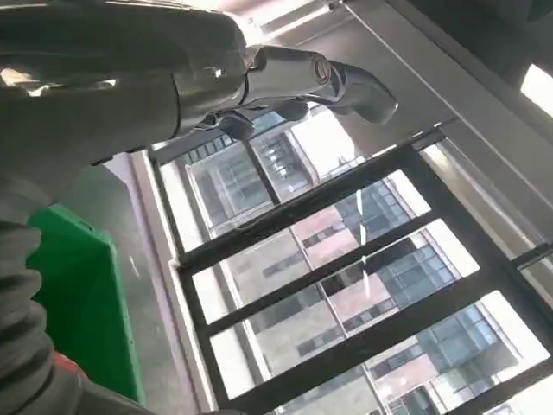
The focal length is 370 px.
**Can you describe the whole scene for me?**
A dark, shiny robotic hand reaches in from the upper left, in a tilted view of an indoor space with large dark-framed windows. Through the glass there are buildings with grey and pinkish walls and many windows. A green container sits at the lower left, near a ribbed dark part at the edge of the view.

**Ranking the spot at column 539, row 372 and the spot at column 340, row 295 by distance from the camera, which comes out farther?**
spot at column 340, row 295

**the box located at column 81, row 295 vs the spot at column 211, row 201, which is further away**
spot at column 211, row 201

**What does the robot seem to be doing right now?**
It isn't clear, as the hand isn't visibly holding anything and no task is plain to see.

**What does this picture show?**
It shows a dark robotic hand in a room with big windows looking out on buildings, with a green container off to one side.

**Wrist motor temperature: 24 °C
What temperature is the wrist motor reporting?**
24 °C

